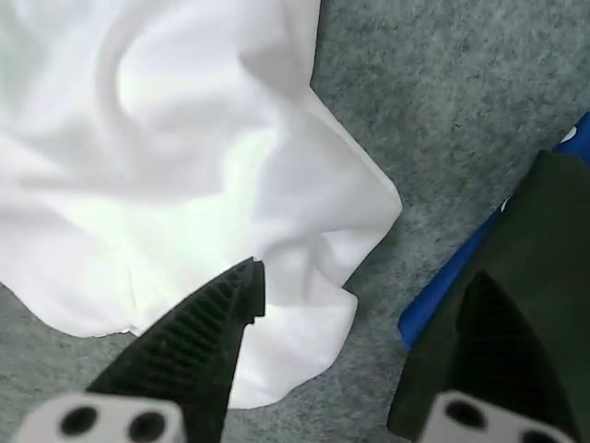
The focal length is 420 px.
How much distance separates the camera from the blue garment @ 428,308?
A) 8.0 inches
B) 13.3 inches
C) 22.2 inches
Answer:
A
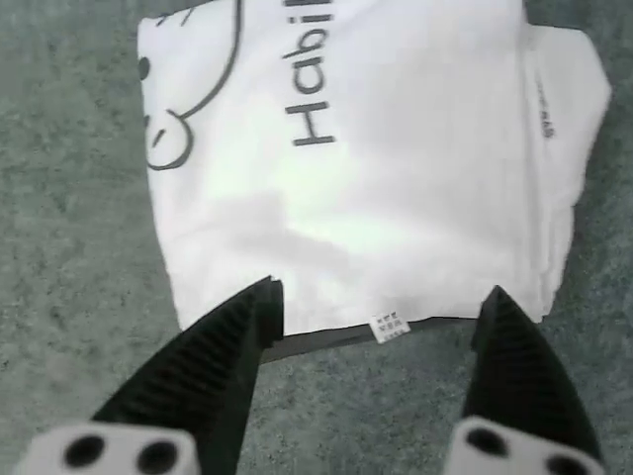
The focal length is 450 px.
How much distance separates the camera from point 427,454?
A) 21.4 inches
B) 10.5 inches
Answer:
B
